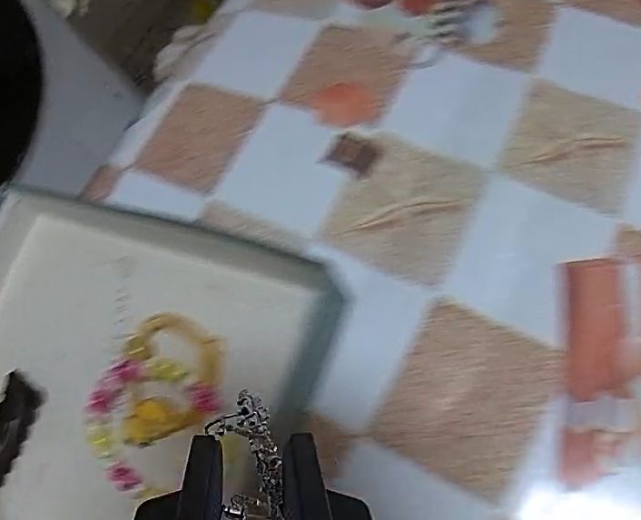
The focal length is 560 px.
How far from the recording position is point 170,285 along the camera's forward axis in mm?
267

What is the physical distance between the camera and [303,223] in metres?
0.27

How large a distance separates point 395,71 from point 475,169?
3.01 inches

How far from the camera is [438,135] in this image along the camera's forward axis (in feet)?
0.88

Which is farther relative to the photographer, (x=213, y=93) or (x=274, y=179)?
(x=213, y=93)

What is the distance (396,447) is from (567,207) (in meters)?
0.13

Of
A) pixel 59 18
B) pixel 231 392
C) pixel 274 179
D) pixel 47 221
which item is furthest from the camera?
pixel 59 18

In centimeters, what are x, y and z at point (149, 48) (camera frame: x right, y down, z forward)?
(-40.9, -53.5, 127.6)

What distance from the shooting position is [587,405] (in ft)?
0.66

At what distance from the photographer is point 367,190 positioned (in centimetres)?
26.7

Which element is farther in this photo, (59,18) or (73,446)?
(59,18)

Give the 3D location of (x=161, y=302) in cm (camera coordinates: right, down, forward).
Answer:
(-7.7, 2.0, 26.4)

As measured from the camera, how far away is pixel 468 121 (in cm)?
26.9

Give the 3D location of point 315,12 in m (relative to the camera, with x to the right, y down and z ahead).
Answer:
(0.001, -0.157, 0.329)

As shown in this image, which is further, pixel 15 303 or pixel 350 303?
pixel 15 303

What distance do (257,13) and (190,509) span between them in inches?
13.04

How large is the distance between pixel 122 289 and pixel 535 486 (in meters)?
0.22

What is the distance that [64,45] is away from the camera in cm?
89.1

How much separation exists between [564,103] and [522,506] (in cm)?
19.2

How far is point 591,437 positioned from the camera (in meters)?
0.19

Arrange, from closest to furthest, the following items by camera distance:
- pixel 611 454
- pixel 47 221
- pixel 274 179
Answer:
pixel 611 454 < pixel 274 179 < pixel 47 221

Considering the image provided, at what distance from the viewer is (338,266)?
0.25 metres

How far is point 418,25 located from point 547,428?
22.7 cm
